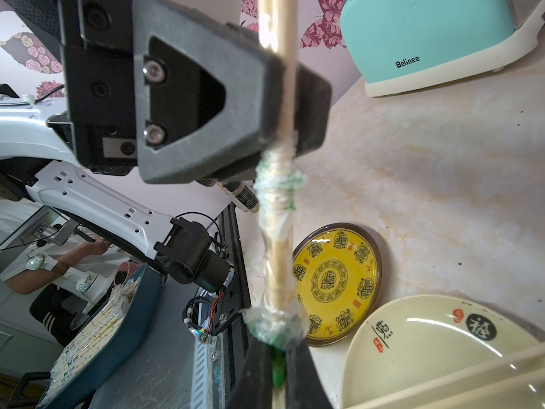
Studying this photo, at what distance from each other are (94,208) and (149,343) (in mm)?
363

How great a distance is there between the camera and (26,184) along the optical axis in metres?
0.33

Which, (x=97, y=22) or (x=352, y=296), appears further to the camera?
(x=352, y=296)

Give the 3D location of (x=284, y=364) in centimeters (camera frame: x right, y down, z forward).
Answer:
(0.4, 4.6, 7.2)

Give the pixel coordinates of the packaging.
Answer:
(276, 247)

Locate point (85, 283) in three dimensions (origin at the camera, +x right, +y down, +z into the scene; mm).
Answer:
(-869, 342, 1107)

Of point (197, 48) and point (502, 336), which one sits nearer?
point (197, 48)

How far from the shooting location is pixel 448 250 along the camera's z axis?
0.741 feet

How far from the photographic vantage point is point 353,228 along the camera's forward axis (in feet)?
1.01

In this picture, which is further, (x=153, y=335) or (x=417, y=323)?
(x=153, y=335)

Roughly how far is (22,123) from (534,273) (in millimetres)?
499

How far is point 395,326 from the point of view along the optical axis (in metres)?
0.21

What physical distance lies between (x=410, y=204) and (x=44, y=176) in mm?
506

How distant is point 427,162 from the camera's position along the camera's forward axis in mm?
306

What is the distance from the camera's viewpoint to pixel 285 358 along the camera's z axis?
76 millimetres

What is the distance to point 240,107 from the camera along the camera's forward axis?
0.180 feet

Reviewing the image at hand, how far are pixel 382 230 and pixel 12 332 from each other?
323.8cm

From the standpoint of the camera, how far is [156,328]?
0.58 meters
